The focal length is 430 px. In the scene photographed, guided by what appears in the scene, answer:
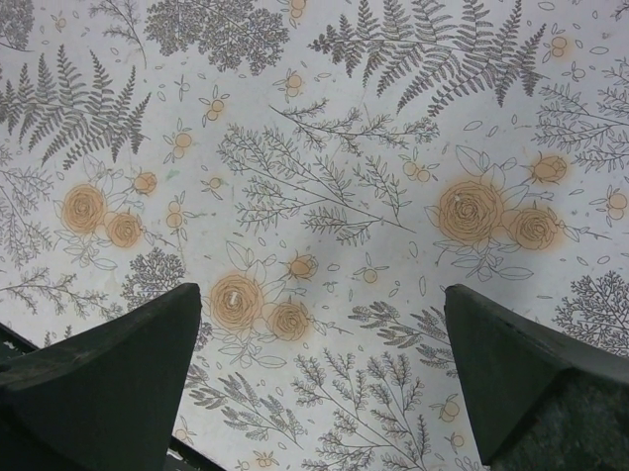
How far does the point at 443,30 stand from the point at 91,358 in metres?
0.298

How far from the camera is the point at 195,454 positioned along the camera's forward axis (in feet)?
1.000

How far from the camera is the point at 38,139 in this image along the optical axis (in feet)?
1.171

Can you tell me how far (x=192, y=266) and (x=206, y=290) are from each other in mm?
21

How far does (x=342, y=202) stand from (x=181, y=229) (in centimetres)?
12.2

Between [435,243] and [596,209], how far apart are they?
0.101 meters

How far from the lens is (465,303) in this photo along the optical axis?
12.7 centimetres

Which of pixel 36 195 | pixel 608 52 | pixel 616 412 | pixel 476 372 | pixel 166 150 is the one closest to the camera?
pixel 616 412

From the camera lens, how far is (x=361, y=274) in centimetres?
29.1

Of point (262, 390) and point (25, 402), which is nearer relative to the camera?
point (25, 402)

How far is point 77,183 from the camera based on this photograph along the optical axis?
0.345m

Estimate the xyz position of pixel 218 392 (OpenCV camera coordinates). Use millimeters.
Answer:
(-68, 112, 305)

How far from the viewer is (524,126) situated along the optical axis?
27.6cm

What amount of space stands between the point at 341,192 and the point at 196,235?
4.39 inches

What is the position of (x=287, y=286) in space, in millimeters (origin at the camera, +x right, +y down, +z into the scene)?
(-19, 36, 301)

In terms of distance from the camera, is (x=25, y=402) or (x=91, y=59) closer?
(x=25, y=402)

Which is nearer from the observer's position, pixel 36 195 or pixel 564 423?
pixel 564 423

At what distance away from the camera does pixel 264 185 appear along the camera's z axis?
31.1cm

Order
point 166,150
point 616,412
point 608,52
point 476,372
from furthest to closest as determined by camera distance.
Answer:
point 166,150 → point 608,52 → point 476,372 → point 616,412

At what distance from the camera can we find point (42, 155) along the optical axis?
0.354 m

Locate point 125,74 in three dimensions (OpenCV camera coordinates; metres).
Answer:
(-0.150, -0.128, 0.344)

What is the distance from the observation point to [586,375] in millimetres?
70

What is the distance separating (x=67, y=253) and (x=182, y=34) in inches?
7.66
